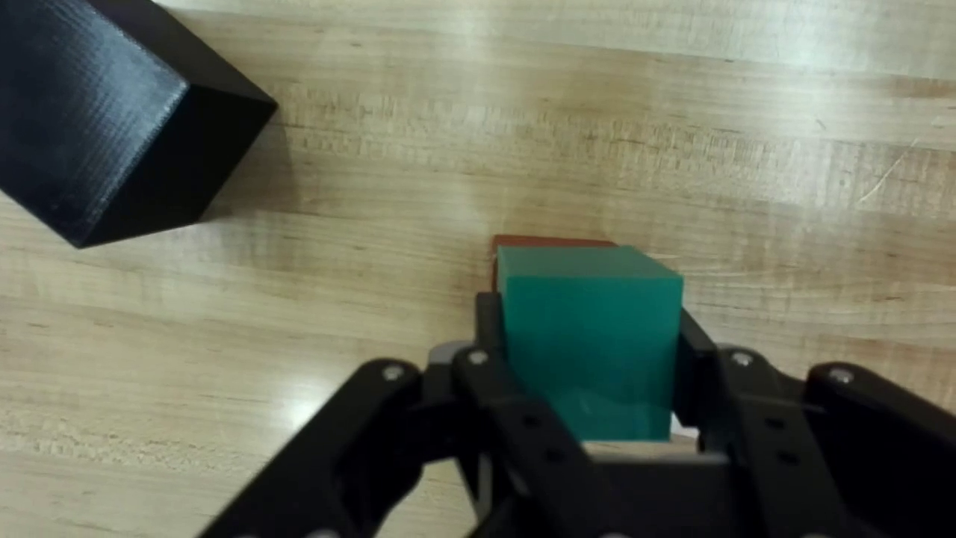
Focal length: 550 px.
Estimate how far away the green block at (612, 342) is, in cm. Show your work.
Physical span: about 4.5 cm
Opposite edges: (504, 336), (677, 346)
Span in the image = sqrt((677 - 504)^2 + (346 - 336)^2) = 173 px
Depth = focal length * physical span / span in the image = 550 * 4.5 / 173 = 14.3 cm
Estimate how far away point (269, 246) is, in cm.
24.3
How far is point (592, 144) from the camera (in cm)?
22.5
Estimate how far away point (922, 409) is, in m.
0.11
